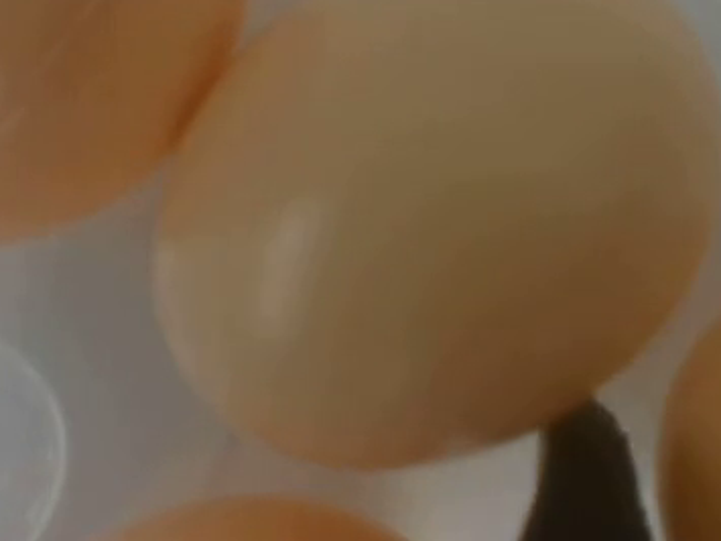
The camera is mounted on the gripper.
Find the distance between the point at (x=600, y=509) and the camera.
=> Estimated at 0.090 m.
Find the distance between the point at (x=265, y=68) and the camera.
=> Estimated at 0.111 m.
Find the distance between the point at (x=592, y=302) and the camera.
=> Estimated at 0.108 m.
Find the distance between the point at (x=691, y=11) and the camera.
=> Estimated at 0.131 m.
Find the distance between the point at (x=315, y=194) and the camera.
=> Estimated at 0.105 m.
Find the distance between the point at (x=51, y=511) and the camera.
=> Estimated at 0.149 m.
